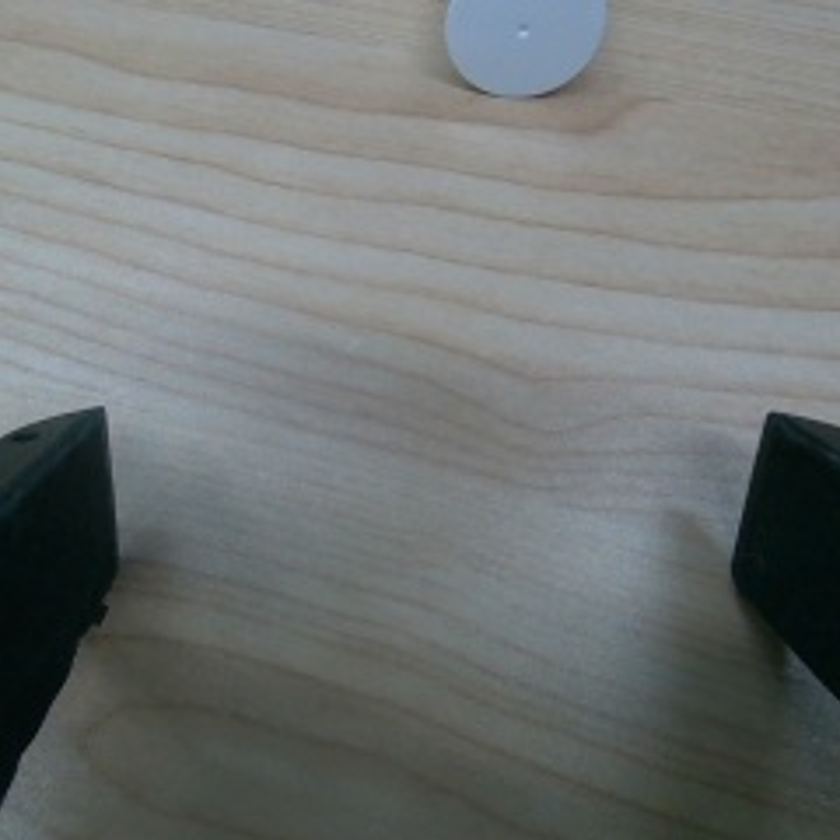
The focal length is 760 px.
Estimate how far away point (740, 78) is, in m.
0.14
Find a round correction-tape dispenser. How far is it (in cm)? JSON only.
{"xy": [523, 43], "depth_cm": 13.3}
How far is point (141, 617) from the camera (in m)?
0.10
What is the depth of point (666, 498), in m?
0.11
